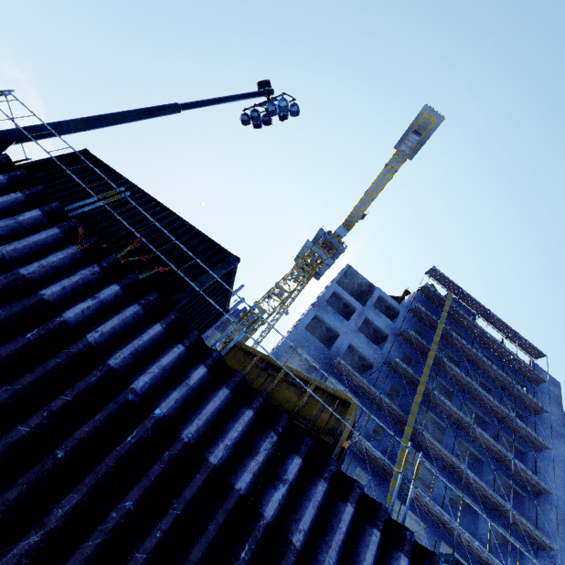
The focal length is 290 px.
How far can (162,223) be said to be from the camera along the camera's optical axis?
761cm

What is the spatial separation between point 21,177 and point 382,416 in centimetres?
2551

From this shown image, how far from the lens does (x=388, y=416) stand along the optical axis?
21561 millimetres

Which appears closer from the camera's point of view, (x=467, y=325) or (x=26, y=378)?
(x=26, y=378)

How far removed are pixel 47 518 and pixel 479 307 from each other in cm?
4139

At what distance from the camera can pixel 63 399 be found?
12.4 feet

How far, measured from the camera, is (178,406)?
169 inches

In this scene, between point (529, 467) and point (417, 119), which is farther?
point (417, 119)

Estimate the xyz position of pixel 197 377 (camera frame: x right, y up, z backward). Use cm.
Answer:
(-133, -147, -454)

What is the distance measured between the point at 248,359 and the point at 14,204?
559cm

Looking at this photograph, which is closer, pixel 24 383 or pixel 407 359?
pixel 24 383

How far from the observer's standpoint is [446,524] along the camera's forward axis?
19.6 metres

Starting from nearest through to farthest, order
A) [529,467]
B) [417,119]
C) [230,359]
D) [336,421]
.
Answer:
[336,421] < [230,359] < [529,467] < [417,119]

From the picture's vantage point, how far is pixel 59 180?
7.71 metres

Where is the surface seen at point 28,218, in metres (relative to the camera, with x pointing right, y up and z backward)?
(-4.32, 1.08, -4.97)

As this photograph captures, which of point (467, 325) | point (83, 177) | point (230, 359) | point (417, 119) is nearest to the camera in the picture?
point (230, 359)

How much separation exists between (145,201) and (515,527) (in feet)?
109

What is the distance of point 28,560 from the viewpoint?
300 centimetres

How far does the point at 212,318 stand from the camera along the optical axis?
864 centimetres

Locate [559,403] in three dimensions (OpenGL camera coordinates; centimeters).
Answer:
(3064, -1345, -3253)

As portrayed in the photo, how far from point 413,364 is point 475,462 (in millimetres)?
9718

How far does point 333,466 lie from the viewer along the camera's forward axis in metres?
4.55

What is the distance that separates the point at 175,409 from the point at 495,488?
3062 cm
